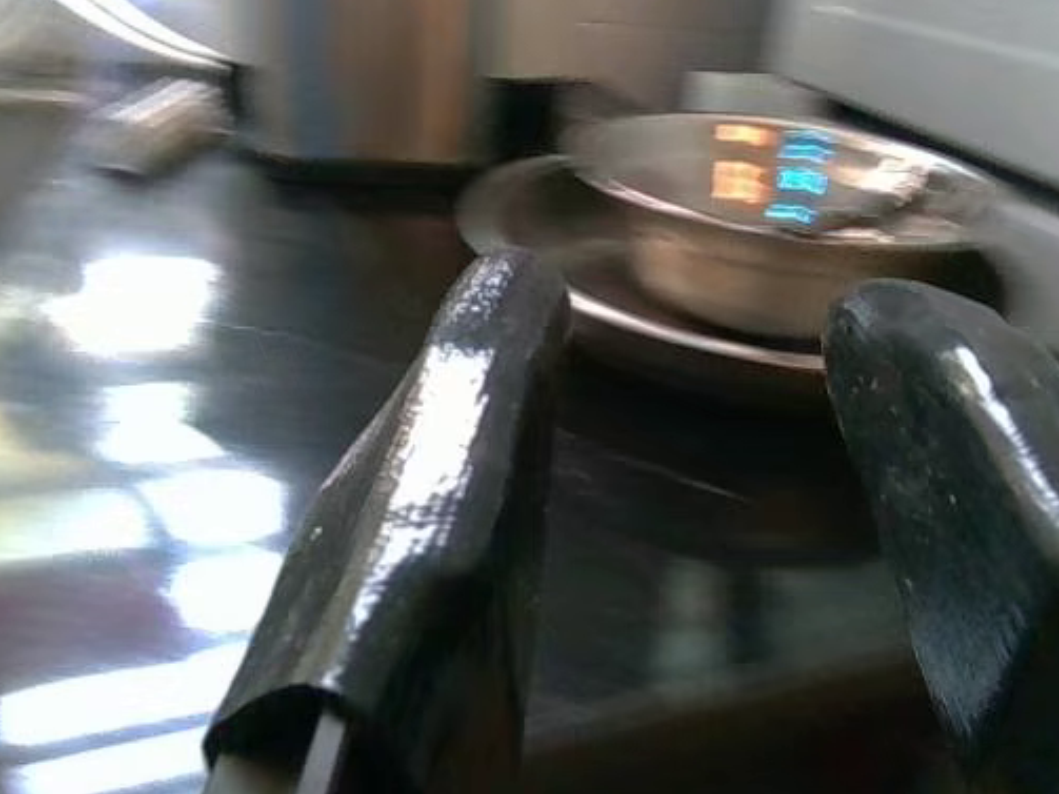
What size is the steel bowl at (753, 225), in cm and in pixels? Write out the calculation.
True size: about 11.3 cm
Edges: (625, 217), (974, 240)
Apparent size = sqrt((974 - 625)^2 + (240 - 217)^2) = 350 px
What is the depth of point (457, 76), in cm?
39.5
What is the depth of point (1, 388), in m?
0.222
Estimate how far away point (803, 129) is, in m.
0.340
